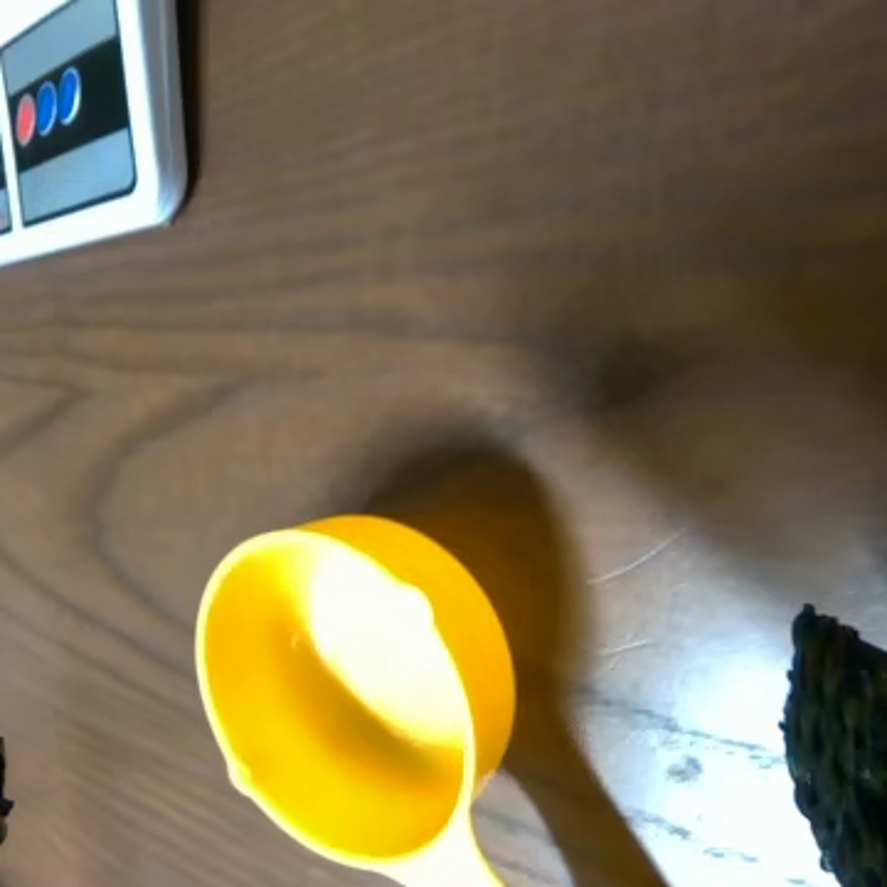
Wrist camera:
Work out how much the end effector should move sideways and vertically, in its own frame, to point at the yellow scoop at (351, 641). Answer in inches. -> Left by 0.1 inches, down by 1.5 inches
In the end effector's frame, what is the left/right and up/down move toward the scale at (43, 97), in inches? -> Left by 3.8 inches, up by 2.6 inches
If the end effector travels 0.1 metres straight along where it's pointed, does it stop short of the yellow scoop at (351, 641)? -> Nope
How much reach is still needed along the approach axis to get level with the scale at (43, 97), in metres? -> 0.184 metres
